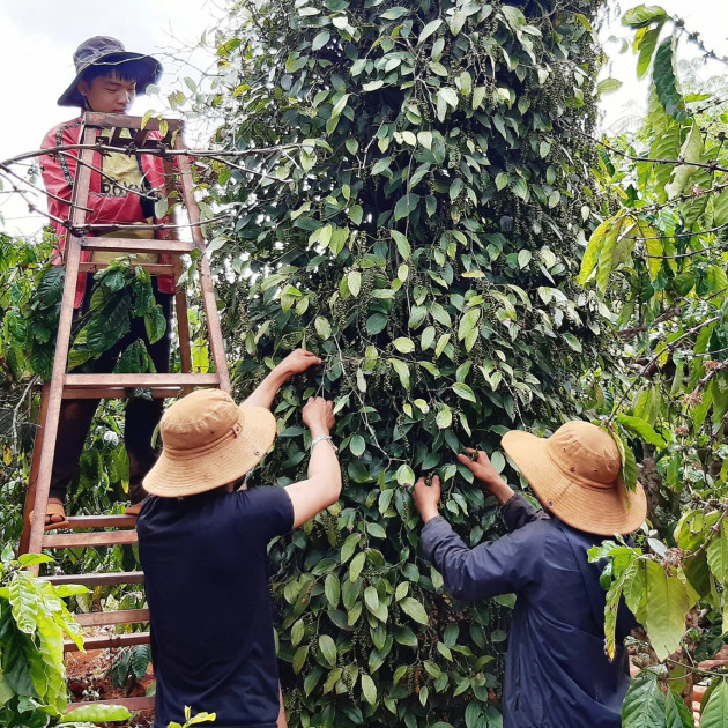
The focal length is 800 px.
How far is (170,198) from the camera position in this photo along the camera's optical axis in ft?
8.94

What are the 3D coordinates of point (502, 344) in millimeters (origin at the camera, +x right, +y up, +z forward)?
(433, 60, 2510)

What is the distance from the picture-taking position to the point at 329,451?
2.27 metres

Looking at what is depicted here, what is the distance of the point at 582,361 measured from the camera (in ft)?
9.34

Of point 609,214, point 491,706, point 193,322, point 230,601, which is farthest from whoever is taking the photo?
point 193,322

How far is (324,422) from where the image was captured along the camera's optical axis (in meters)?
2.42

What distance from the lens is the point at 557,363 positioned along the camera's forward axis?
2766 mm

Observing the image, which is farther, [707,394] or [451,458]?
[451,458]

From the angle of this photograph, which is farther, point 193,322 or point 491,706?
point 193,322

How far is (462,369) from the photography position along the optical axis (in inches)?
94.3

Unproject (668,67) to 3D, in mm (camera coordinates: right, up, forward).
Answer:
(628, 611, 1648)

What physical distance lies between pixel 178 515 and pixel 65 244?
4.08 feet

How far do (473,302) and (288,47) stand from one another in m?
1.13

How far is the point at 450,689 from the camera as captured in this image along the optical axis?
2404 mm

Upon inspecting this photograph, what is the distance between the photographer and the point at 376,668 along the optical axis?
2277mm

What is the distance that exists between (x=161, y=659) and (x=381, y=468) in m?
0.82

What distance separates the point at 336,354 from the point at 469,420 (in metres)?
0.47

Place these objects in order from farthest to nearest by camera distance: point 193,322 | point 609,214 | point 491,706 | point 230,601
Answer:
1. point 193,322
2. point 609,214
3. point 491,706
4. point 230,601

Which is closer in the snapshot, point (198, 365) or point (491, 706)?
point (491, 706)

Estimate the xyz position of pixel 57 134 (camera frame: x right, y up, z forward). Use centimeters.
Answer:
(-102, 76, 265)

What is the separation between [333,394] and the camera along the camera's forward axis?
8.38ft

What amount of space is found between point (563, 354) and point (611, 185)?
1.12m

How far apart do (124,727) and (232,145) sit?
2231 mm
